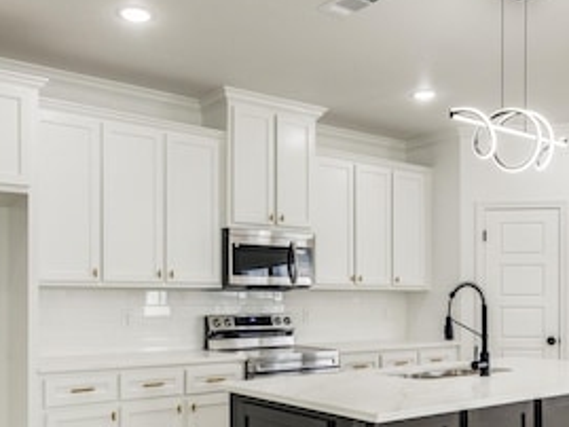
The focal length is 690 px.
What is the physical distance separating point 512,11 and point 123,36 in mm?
2076

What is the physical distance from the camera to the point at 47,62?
4401 mm

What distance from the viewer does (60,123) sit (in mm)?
4202

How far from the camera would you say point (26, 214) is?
3.87 metres

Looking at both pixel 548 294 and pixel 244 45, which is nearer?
pixel 244 45

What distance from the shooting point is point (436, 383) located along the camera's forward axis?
3.01 meters

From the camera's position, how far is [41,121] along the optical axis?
4138 mm

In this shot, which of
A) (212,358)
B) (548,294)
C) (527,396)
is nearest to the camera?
(527,396)

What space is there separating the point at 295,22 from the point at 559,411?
93.0 inches

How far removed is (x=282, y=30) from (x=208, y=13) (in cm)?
44

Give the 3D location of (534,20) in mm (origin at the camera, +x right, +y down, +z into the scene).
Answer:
(1297, -988, 3687)

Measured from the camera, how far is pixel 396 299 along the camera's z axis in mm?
6289

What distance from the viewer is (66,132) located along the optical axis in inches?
166

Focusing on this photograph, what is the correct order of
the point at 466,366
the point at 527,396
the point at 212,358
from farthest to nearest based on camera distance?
1. the point at 212,358
2. the point at 466,366
3. the point at 527,396

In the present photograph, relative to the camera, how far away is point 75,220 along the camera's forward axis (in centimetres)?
419

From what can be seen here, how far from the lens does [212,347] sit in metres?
4.87

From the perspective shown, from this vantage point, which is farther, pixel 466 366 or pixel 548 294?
pixel 548 294

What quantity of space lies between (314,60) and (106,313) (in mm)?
2106

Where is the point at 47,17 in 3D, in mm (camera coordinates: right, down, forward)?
(-1213, -987, 3722)

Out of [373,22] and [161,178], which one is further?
[161,178]

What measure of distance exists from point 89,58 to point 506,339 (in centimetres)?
390

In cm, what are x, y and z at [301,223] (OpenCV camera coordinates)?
(13, 9, 517)

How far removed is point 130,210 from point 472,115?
2.22m
